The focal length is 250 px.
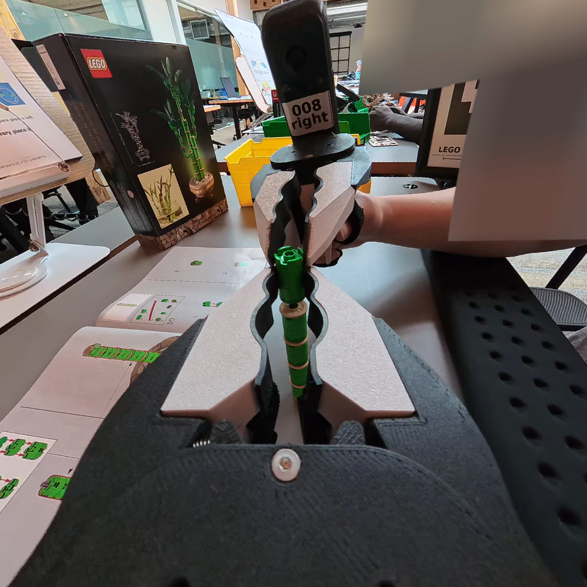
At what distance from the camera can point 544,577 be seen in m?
0.040

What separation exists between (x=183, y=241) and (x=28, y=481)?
0.357m

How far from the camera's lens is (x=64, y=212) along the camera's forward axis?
2475mm

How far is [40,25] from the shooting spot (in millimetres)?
3198

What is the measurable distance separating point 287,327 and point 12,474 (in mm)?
234

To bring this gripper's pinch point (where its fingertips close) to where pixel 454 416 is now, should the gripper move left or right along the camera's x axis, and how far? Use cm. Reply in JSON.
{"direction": "right", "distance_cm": 4.1}

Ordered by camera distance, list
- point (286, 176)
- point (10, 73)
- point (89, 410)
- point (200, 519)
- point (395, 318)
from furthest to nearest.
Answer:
point (10, 73), point (395, 318), point (89, 410), point (286, 176), point (200, 519)

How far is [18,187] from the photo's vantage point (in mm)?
292

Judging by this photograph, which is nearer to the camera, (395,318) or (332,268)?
(395,318)

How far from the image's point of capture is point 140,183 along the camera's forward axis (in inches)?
14.39

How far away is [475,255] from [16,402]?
0.519m

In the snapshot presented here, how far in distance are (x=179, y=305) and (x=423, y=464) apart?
309 mm

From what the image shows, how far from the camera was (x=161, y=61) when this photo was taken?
35.4cm

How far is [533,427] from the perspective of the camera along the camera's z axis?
169 mm

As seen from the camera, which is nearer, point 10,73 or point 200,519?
point 200,519

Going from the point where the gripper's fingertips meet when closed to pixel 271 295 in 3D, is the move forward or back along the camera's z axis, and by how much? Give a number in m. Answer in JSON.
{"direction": "back", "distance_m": 0.024}

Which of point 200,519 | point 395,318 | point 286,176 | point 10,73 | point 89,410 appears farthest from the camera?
point 10,73

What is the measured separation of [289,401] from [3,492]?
20.9 cm

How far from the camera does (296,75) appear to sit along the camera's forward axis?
0.184 meters

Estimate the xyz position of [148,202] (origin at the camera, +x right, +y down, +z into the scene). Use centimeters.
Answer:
(-22.5, -14.2, 38.2)

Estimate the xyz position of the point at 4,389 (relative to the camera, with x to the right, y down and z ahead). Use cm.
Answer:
(-27.7, 9.2, 23.6)

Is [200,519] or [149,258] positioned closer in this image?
[200,519]

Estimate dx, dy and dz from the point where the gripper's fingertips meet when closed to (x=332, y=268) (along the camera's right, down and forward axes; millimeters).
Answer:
(58, -22, 208)

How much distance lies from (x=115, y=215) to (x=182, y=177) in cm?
25.2

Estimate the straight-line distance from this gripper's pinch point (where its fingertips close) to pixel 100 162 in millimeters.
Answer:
388

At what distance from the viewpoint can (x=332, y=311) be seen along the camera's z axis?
9.9 cm

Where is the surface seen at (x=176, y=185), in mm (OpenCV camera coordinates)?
(-199, -184, 418)
